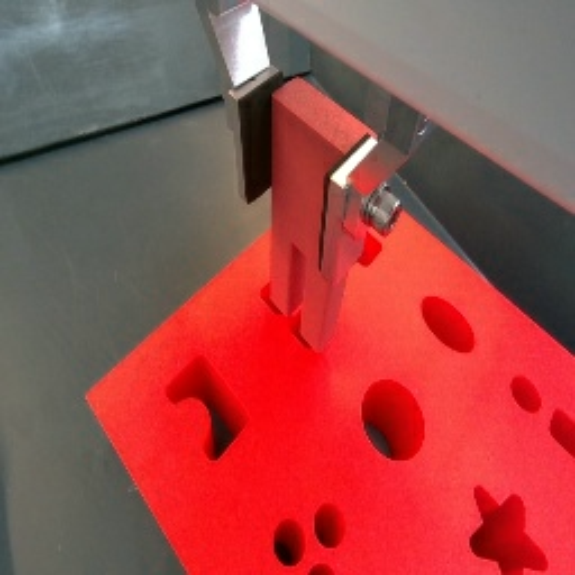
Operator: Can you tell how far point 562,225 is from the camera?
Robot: 0.268 m
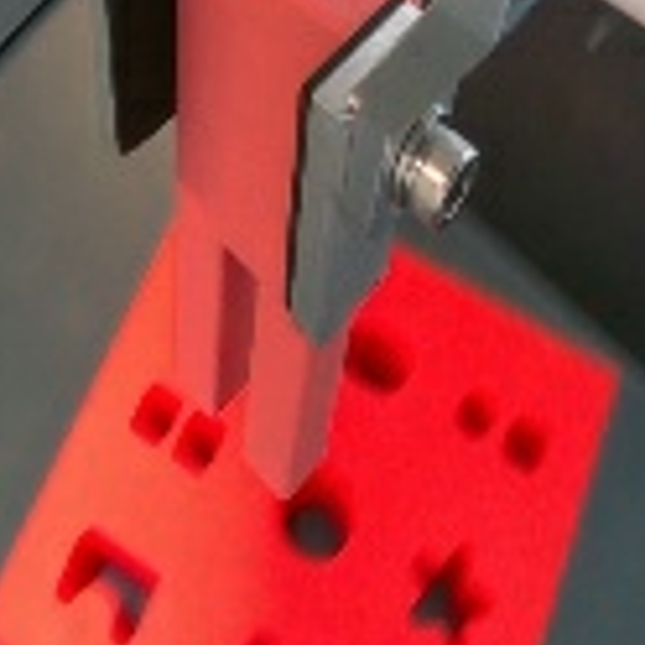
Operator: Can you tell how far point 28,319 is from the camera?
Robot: 0.467 m
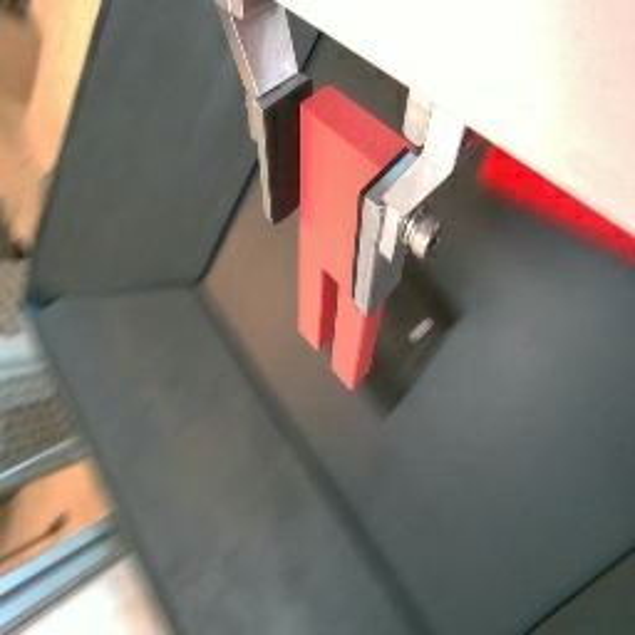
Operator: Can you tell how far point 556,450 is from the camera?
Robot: 0.361 m
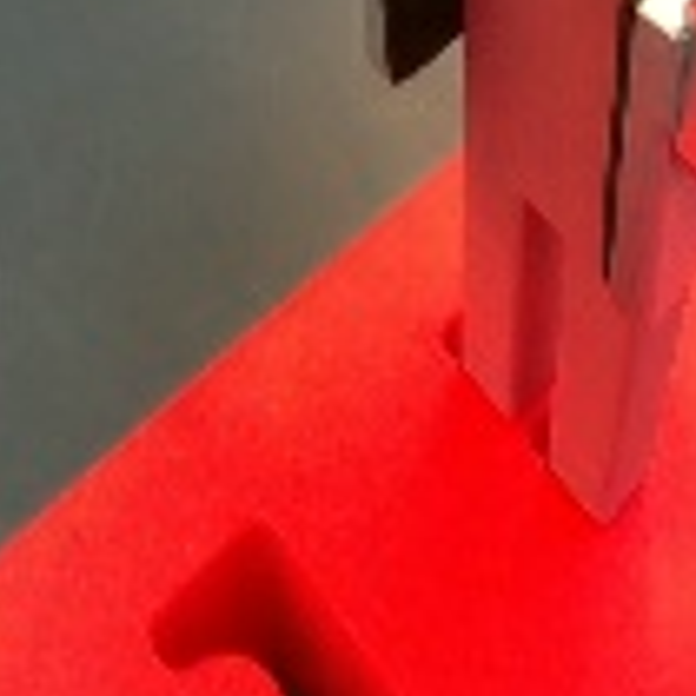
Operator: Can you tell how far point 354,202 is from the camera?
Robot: 0.299 m
